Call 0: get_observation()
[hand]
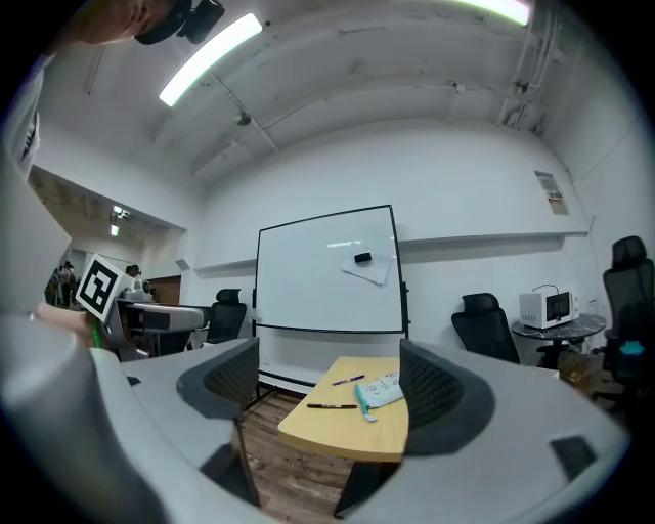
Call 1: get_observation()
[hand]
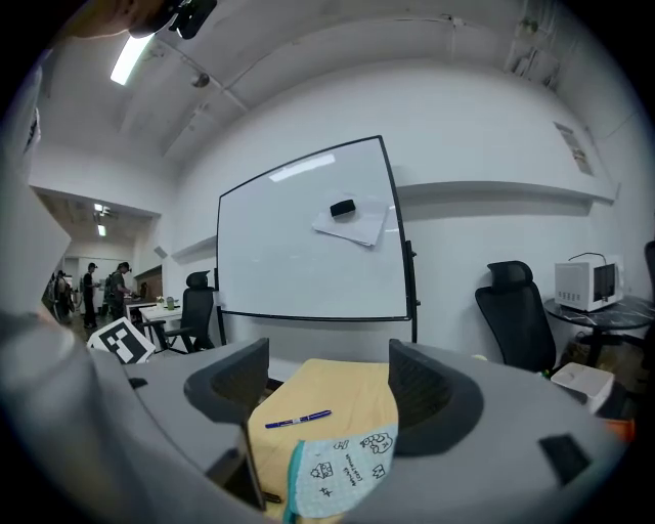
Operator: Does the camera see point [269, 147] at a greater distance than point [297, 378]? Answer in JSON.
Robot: {"estimate": true}
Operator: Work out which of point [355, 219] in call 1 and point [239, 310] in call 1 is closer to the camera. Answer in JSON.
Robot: {"estimate": "point [355, 219] in call 1"}
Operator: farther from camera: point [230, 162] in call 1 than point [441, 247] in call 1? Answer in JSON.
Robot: {"estimate": true}
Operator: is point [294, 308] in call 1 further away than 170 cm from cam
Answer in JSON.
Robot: {"estimate": false}
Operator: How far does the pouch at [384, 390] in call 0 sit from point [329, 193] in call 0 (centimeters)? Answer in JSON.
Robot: {"estimate_cm": 148.5}
